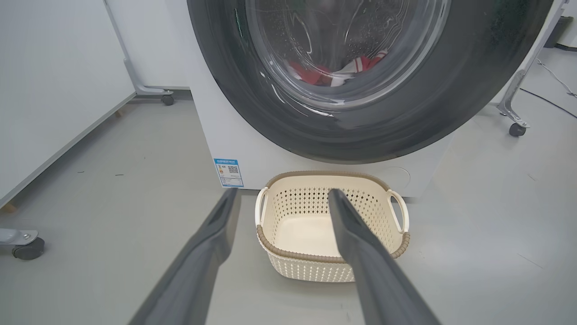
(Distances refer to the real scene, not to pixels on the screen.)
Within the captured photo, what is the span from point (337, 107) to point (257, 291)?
0.41 meters

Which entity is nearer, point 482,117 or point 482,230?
point 482,230

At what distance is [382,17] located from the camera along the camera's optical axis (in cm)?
37.9

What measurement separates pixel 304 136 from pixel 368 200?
0.24m

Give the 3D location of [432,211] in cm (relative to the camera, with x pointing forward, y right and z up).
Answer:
(61.5, 41.0, -10.3)

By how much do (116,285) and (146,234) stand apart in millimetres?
132

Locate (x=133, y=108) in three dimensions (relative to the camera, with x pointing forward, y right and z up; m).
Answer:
(1.169, -0.832, 0.361)

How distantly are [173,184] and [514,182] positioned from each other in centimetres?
112.1

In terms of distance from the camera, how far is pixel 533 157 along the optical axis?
2.604 feet

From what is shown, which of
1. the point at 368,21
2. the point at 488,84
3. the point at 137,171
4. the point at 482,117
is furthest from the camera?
the point at 482,117

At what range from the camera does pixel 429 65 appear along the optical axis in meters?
0.35

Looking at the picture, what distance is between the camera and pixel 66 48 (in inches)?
29.58

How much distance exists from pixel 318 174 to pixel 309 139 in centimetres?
12.9

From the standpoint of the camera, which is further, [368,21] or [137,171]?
[137,171]

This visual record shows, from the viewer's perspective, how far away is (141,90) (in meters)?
1.14

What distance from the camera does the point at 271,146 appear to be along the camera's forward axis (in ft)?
1.77

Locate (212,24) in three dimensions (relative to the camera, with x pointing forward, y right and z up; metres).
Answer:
(0.366, -0.126, 0.255)

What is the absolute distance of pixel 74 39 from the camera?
0.78 meters

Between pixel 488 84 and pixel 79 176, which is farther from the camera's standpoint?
pixel 79 176

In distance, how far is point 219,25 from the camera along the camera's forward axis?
0.37 metres

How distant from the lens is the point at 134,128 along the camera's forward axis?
1.00 metres

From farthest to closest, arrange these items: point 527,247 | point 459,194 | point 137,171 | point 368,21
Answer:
1. point 137,171
2. point 459,194
3. point 527,247
4. point 368,21

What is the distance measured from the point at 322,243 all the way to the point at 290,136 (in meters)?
0.28
